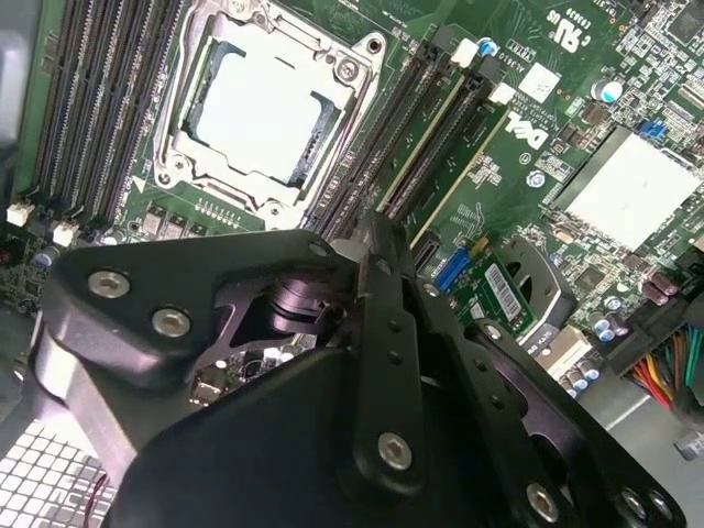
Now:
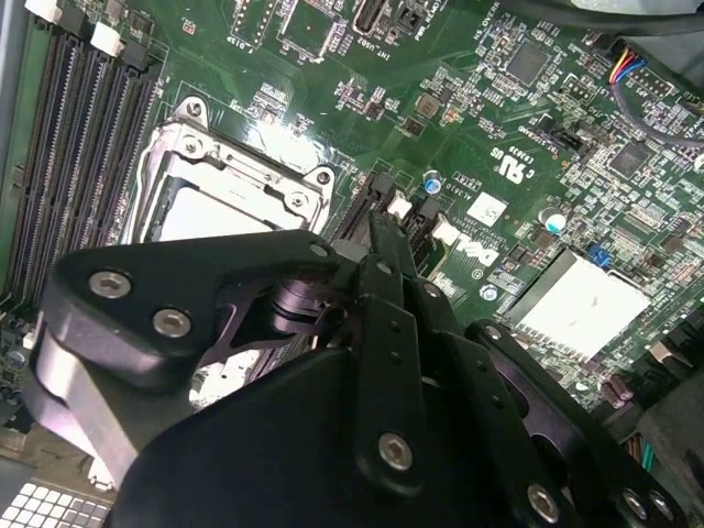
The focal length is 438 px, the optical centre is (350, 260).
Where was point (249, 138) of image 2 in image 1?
out of view
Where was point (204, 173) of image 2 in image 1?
[251, 36]
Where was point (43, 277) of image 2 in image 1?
[73, 169]
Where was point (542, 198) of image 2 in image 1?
[597, 69]
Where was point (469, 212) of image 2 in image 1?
[520, 87]
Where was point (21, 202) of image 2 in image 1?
[53, 78]
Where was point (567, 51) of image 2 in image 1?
out of view
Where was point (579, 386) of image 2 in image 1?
[620, 287]
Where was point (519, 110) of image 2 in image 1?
out of view
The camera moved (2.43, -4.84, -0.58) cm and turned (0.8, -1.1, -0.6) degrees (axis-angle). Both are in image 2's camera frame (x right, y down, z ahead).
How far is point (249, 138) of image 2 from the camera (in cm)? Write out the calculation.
Match in image 1: out of view, so can't triangulate
Estimated depth ≈ 17.1 cm
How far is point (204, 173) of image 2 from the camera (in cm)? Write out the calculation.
Match in image 1: (251, 36)
Lens distortion: small
Corrected for the turn = (251, 36) rotated by (-0.8, 1.1, 0.6) degrees = (263, 44)
Disparity in y = 44 − 173 = -129 px
Pixels from centre = 44 − 260 = -216 px
Depth = (focal length × move down − pixels from centre × move ahead) / disparity = (438 × (-4.84) − (-216) × (-0.58)) / (-129) = (-2119.92 − 125.28) / (-129) = -2245.2 / (-129) = 17.4 cm
